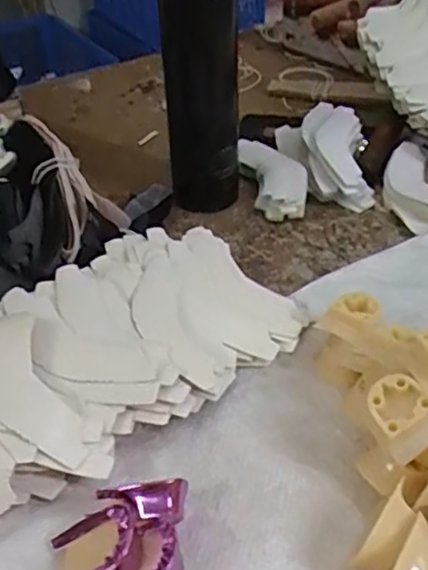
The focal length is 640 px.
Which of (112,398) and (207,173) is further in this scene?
(207,173)

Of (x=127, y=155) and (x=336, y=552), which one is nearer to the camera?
(x=336, y=552)

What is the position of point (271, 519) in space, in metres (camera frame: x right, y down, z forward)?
(0.031, 0.129, 0.345)

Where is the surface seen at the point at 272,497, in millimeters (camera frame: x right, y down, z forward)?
(33, 120, 357)

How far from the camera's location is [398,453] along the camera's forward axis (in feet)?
1.084

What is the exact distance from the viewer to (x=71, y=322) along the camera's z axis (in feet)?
1.341

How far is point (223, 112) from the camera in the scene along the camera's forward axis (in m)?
0.584

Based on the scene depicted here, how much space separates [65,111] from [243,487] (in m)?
0.605

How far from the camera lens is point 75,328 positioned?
1.326 feet

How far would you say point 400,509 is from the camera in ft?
1.011

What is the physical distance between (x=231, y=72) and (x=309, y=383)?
0.976ft

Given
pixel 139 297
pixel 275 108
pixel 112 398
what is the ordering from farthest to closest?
pixel 275 108 > pixel 139 297 > pixel 112 398

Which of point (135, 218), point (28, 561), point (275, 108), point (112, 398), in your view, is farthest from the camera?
point (275, 108)

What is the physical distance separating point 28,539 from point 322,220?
1.254 feet

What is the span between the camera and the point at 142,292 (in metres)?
0.437

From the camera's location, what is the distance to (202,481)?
0.367 meters

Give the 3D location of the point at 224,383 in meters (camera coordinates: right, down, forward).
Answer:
(0.007, 0.063, 0.406)

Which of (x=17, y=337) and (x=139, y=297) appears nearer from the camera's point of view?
(x=17, y=337)

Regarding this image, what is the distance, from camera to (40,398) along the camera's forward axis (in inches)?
14.50

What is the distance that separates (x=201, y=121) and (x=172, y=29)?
84 millimetres

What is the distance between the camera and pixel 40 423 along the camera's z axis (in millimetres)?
360

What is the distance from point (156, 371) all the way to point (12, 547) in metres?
0.123

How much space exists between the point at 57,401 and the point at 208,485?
0.331ft
